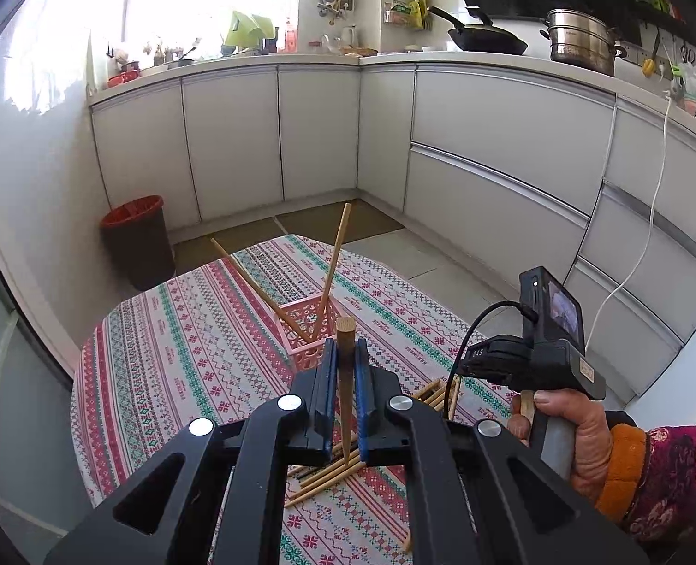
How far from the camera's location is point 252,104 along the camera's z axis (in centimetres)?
95.0

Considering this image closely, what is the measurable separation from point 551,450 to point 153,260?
112.8cm

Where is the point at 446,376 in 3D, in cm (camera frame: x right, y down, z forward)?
(13.7, 13.2, 36.4)

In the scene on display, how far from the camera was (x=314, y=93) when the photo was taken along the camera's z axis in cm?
104.8

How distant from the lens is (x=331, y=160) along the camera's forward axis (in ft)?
4.250

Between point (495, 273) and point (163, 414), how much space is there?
0.960 meters

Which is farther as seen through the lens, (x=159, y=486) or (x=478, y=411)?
(x=478, y=411)

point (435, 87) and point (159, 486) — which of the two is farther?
point (435, 87)

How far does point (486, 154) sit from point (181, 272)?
1.166 m

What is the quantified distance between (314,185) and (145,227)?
2.697ft

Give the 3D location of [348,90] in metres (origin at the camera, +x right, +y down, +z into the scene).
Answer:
(0.003, -0.897, 1.107)

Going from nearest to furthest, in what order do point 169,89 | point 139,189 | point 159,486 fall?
1. point 159,486
2. point 169,89
3. point 139,189

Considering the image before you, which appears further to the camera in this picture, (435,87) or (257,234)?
(257,234)

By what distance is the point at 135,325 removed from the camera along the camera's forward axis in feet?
1.354

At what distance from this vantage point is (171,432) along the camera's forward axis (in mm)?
276

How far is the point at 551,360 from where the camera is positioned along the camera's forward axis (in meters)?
0.130

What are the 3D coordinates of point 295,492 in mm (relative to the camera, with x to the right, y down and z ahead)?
(-56, 225, 239)

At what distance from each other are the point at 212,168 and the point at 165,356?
3.047 feet

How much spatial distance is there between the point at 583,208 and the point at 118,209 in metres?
1.521

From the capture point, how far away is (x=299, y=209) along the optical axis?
4.518ft

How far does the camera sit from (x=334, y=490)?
0.244 meters

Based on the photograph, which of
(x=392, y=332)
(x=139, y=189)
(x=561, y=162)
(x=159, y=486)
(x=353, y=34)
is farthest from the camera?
(x=353, y=34)

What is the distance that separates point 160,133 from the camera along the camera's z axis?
817 millimetres
